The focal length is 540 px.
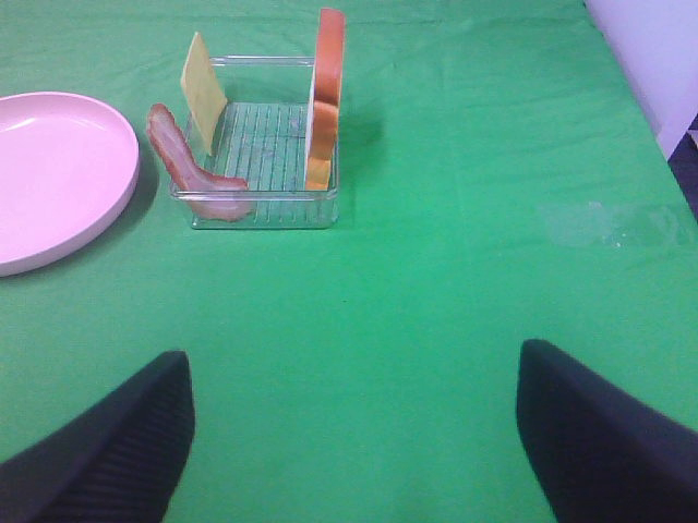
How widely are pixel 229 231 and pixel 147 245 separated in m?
0.066

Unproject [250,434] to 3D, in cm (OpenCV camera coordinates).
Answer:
(-6.3, 12.3, 35.1)

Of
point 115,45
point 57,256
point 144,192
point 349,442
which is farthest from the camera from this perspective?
point 115,45

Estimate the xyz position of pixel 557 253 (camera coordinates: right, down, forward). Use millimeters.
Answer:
(170, 9, 446)

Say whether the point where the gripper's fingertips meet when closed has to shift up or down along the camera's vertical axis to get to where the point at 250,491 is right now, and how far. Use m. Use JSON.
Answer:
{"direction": "down", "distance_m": 0.119}

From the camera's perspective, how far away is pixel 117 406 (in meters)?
0.091

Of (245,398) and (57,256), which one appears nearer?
(245,398)

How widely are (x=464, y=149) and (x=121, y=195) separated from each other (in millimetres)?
311

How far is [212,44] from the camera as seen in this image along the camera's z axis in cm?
63.5

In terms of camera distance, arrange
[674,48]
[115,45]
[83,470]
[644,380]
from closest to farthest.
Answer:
[83,470]
[644,380]
[674,48]
[115,45]

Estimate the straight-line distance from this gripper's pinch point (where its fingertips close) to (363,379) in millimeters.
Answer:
262

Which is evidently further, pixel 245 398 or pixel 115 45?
pixel 115 45

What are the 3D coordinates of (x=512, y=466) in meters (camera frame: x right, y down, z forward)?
(0.101, 0.139, 0.340)

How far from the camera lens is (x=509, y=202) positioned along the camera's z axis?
18.99 inches

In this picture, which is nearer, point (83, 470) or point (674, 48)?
point (83, 470)

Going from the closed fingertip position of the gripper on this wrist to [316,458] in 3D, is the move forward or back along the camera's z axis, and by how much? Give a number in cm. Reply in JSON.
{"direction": "forward", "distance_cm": 22.1}

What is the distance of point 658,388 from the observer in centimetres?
37.4

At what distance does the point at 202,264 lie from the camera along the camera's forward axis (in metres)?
0.435

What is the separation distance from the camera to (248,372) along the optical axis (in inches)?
14.86

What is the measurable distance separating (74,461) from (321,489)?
282 mm

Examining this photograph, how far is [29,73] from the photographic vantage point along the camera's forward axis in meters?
0.592

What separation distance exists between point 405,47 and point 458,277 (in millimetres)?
328

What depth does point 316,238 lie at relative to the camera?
1.490 feet

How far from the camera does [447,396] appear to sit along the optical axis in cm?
36.8

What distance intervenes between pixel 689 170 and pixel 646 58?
0.133 metres

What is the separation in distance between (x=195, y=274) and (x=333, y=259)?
4.27 inches

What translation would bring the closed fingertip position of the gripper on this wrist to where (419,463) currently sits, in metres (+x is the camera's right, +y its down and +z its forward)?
(0.043, 0.106, 0.220)
